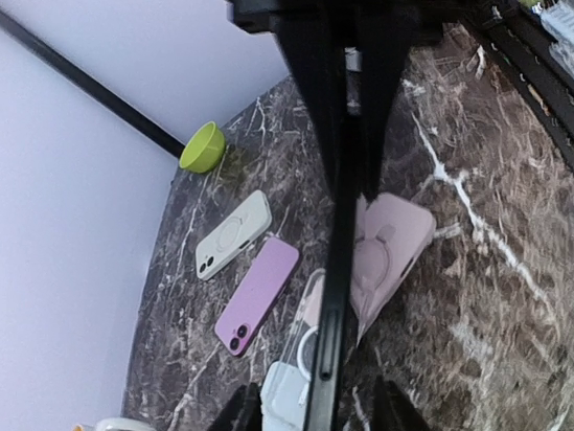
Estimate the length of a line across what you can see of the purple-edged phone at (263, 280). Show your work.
Actual size ≈ 14.5 cm
Edge pixels: (225, 346), (286, 243)
Size in pixels = √((286 − 225)² + (346 − 243)²) = 120 px
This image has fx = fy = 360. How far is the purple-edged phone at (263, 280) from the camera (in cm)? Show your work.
Depth = focal length × actual size / size in pixels = 360 × 14.5 / 120 = 43.5 cm
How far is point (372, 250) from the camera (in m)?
0.328
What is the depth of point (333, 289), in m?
0.090
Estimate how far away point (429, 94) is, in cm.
39.8
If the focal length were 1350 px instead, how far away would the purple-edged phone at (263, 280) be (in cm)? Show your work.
Depth = focal length × actual size / size in pixels = 1350 × 14.5 / 120 = 163.1 cm
